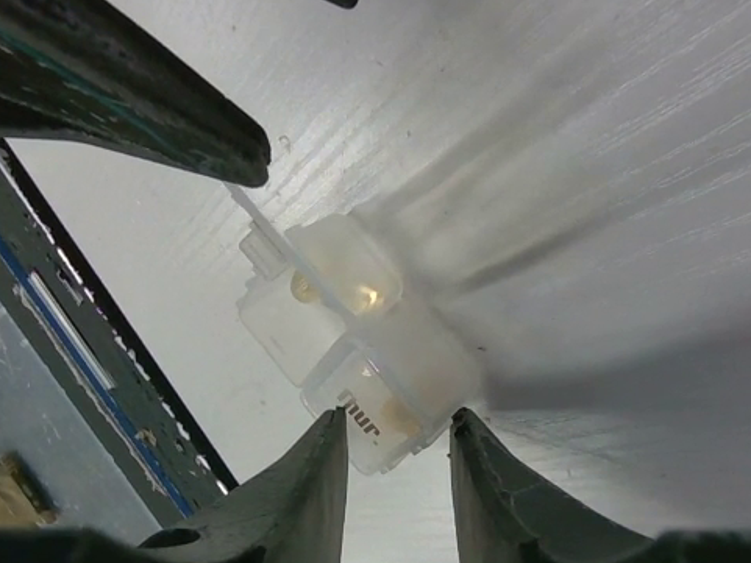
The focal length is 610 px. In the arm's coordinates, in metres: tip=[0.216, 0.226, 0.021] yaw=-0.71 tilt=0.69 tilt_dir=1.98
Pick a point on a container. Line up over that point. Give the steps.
Container: at (353, 342)
Where the gripper would land: (399, 420)
Gap right in the image: about -0.007 m
Gap up in the image: about 0.025 m
Image right, in the arm's axes = (cos(yaw), sin(yaw)) = (cos(-0.71), sin(-0.71)) = (0.758, -0.652)
Image up, in the arm's axes = (-sin(yaw), cos(yaw)) = (0.652, 0.758)
Move = gap right * image right + gap up * image up = -0.007 * (0.758, -0.652) + 0.025 * (0.652, 0.758) = (0.011, 0.024) m
Goal = tip + move = (0.216, 0.226) + (0.011, 0.024) = (0.227, 0.250) m
Length of the move = sqrt(0.011^2 + 0.024^2) = 0.026 m
Already lined up (within 0.02 m)? 0.026 >= 0.02, so no
